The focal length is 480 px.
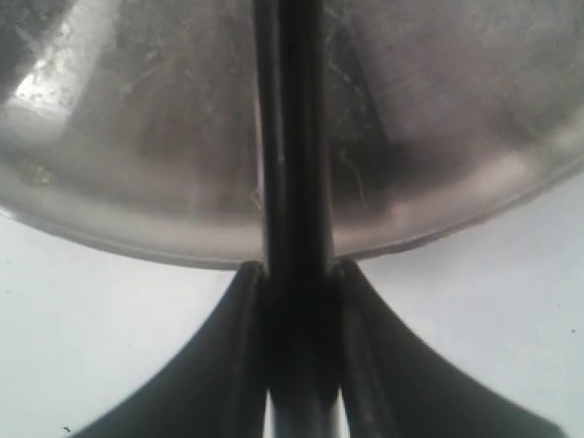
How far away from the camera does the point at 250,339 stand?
0.086 meters

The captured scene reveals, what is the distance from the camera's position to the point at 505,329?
174mm

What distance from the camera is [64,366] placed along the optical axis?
0.192 m

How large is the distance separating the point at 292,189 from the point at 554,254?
0.104 metres

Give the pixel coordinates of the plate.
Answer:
(124, 129)

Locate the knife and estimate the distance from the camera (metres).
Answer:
(290, 129), 0.104 metres

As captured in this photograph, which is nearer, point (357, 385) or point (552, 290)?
point (357, 385)

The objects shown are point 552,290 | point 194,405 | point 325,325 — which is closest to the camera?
point 194,405

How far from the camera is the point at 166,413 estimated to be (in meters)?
0.066

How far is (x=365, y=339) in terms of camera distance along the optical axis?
8.3cm

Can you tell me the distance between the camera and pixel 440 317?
17.3 cm

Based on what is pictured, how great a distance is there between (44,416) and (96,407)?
24mm

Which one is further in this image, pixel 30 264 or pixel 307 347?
pixel 30 264

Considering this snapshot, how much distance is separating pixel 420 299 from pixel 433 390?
0.105 metres

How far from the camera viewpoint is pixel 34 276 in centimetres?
17.5

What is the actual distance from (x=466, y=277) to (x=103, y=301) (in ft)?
0.420

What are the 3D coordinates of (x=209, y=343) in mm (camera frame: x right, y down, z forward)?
(-14, 21, 83)

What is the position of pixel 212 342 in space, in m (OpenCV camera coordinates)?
(-0.013, 0.021, 0.083)

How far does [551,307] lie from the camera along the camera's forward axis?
17.0 cm
